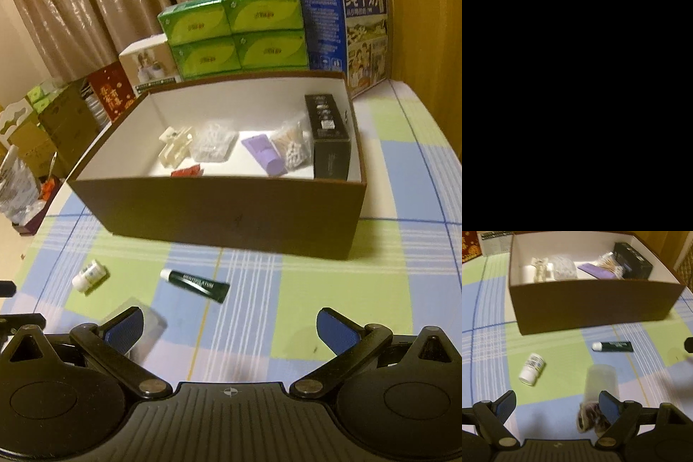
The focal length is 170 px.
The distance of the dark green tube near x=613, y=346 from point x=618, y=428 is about 24.7 cm.
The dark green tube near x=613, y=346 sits 31.1 cm from the camera.
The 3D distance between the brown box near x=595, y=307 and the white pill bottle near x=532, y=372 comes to 15.3 cm.
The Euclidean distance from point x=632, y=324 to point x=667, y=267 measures 16.7 cm.
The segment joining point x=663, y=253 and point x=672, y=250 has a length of 9.0 cm.
